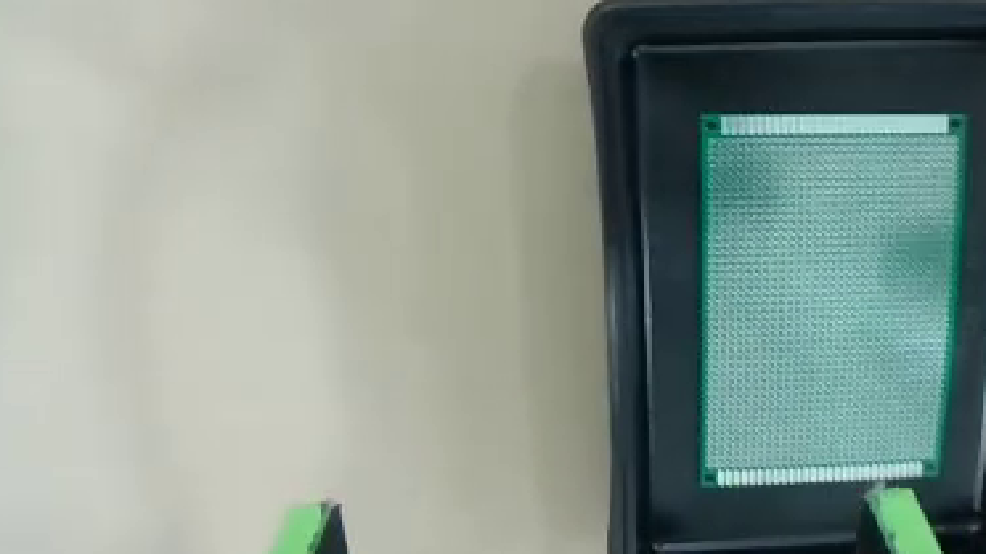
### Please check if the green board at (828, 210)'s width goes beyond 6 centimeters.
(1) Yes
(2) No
1

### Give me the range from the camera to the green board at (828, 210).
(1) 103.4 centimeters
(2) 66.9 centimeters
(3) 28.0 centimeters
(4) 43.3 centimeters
3

